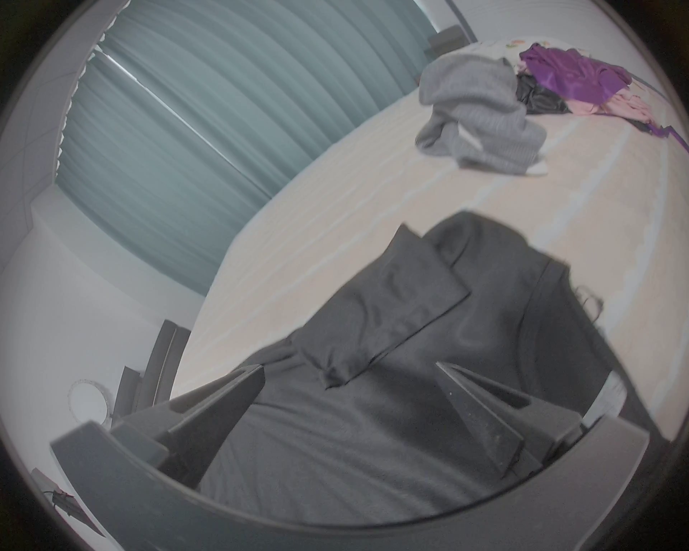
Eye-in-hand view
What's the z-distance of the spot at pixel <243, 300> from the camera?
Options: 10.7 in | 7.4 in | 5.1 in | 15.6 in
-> 15.6 in
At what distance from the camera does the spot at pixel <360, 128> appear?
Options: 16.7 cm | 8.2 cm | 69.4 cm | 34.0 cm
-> 69.4 cm
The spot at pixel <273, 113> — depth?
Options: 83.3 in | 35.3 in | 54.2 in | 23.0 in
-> 35.3 in
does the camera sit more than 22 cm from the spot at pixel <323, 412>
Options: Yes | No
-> No
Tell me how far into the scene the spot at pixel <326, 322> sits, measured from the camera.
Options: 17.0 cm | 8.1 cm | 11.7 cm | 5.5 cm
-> 17.0 cm
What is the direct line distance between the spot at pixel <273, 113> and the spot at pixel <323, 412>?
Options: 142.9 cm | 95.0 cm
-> 142.9 cm
